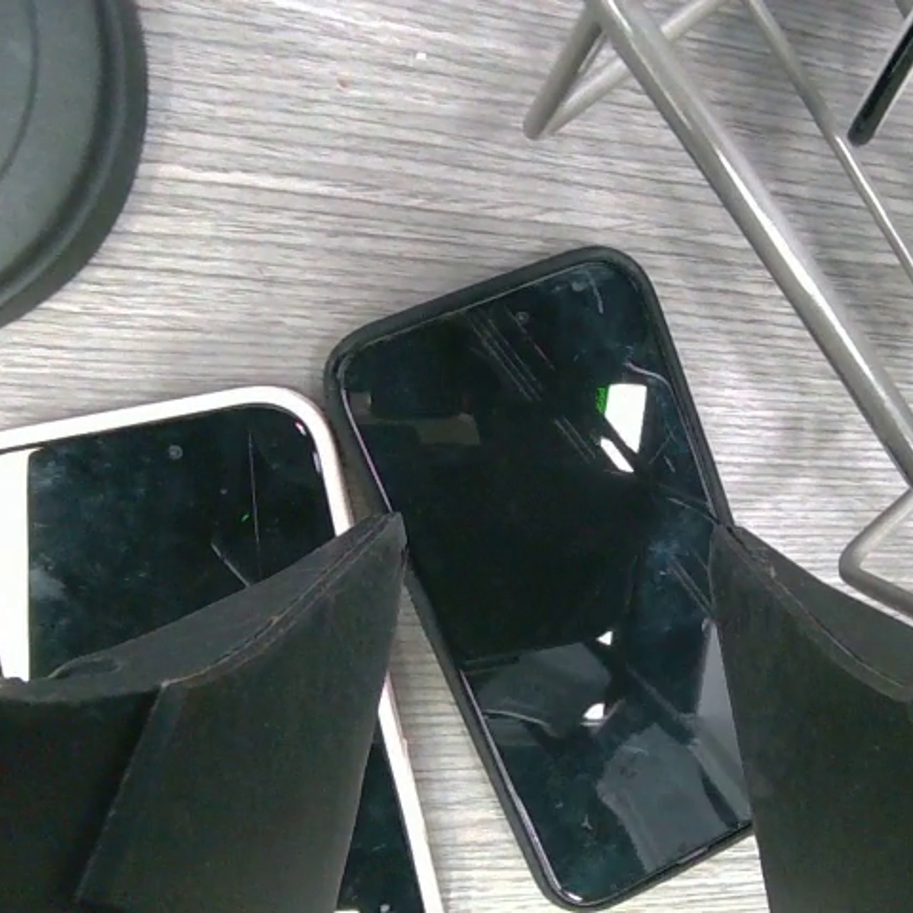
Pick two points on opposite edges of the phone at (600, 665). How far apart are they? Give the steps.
Physical span ~ 14.9 cm
Opposite edges: (468, 289), (674, 872)
Span in the image = sqrt((674 - 468)**2 + (872 - 289)**2) = 618 px
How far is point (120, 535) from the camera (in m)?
0.146
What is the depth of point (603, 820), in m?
0.179
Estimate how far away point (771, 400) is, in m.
0.188
